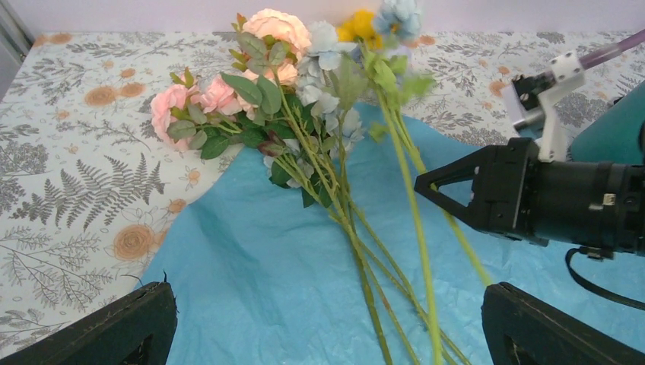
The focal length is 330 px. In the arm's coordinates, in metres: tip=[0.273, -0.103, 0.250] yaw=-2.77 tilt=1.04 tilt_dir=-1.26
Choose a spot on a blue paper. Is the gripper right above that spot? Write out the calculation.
Blue paper: at (254, 258)
Spot straight below the gripper: below the picture
Error right in the picture ≈ -0.056 m
Error up in the picture ≈ 0.103 m
Picture right, in the arm's axes = (cos(yaw), sin(yaw)) = (cos(-2.77), sin(-2.77)) = (-0.932, -0.363)
Picture up, in the arm's axes = (-sin(yaw), cos(yaw)) = (0.363, -0.932)
Move = error right × picture right + error up × picture up = -0.056 × (-0.932, -0.363) + 0.103 × (0.363, -0.932) = (0.090, -0.076) m
Target = tip + move = (0.273, -0.103) + (0.090, -0.076) = (0.363, -0.179) m
Length of the move = √(0.090² + (-0.076)²) = 0.118 m
Lined up (within 0.02 m)? 0.118 ≥ 0.02, so no
